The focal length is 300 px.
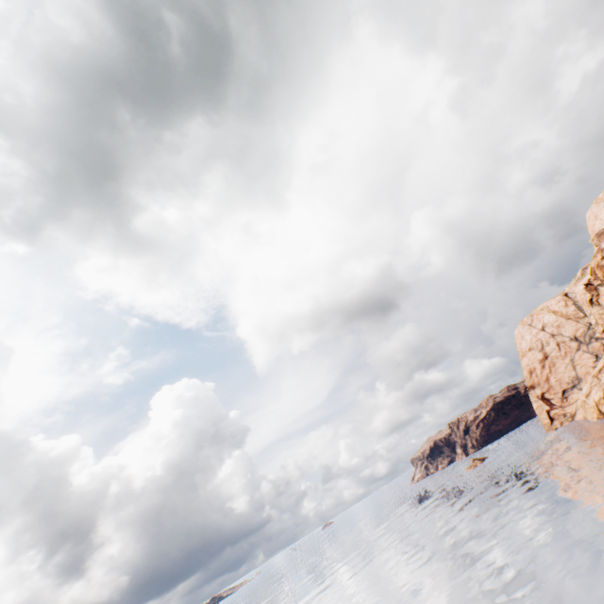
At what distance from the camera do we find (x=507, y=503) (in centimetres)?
4659

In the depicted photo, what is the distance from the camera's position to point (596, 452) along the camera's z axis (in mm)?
44188

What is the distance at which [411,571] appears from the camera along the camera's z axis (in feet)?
144

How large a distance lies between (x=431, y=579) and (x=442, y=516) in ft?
103

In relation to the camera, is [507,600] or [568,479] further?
[568,479]

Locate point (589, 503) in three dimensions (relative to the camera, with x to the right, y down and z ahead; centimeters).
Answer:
(2993, 2099, 3145)

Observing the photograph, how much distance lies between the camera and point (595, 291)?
2707 inches

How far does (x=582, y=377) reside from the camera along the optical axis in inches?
3137

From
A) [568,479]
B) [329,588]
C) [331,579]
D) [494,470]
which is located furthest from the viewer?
[494,470]

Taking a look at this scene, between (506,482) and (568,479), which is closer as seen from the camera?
(568,479)

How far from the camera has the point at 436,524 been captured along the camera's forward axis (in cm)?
6003

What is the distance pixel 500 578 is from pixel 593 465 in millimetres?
23938

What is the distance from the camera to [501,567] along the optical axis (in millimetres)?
29891

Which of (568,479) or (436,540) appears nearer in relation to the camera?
(568,479)

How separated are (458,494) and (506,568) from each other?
5245cm

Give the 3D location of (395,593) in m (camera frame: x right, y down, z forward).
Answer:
(12.31, 38.17, 39.59)

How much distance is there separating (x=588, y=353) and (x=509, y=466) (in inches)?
1510

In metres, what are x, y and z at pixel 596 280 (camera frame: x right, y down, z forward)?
(68.79, -4.95, 70.44)

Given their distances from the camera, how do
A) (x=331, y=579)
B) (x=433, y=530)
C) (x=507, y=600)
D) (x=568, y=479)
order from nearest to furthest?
(x=507, y=600) → (x=568, y=479) → (x=433, y=530) → (x=331, y=579)

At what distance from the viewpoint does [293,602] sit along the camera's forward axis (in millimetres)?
71000

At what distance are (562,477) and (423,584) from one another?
82.1 ft

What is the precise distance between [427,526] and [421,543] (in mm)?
10418

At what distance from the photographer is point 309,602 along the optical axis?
62.1m
